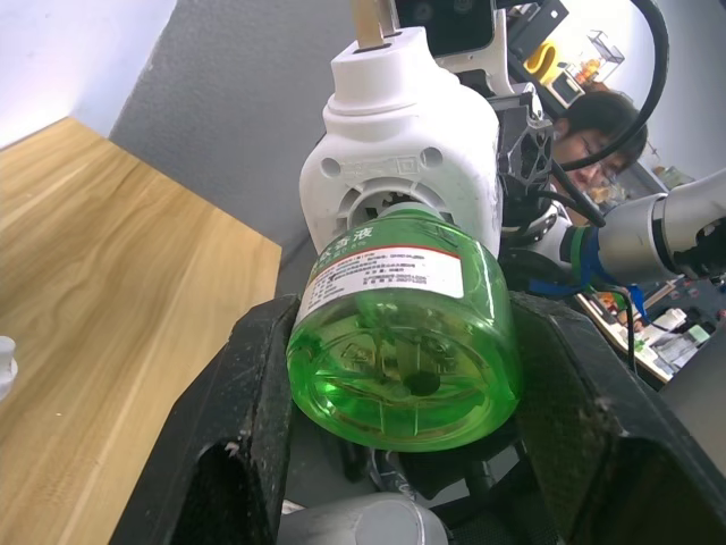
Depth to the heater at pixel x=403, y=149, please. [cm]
10.9 cm.
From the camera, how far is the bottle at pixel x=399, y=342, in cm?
7.7 cm.
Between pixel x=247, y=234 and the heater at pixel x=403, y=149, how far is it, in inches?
20.5 in.
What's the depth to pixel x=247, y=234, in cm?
60.3 cm.
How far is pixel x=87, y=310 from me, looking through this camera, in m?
0.351 m.
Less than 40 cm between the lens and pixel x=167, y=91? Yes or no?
No.
